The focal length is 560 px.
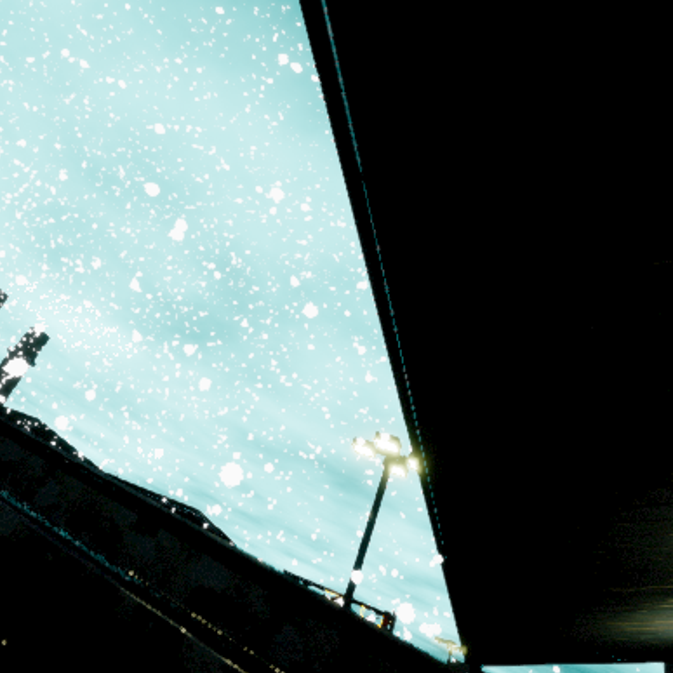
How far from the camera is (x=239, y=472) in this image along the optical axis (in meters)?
3.53

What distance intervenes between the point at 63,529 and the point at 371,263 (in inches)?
96.8

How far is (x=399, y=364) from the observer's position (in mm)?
4001

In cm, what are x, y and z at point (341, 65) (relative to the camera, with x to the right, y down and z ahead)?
(1, -109, 212)

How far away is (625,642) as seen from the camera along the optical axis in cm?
1208

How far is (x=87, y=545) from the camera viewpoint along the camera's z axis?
34.8 inches

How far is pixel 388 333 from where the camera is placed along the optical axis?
12.2 ft

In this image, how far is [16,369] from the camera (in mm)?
3783

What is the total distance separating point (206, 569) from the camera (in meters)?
0.83

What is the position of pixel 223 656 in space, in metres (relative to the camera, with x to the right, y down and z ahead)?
(-0.14, 0.38, 0.72)

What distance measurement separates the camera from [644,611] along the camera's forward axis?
32.6 feet

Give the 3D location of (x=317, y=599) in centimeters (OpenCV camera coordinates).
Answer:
(-3, 32, 74)

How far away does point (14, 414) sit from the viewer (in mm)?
65581
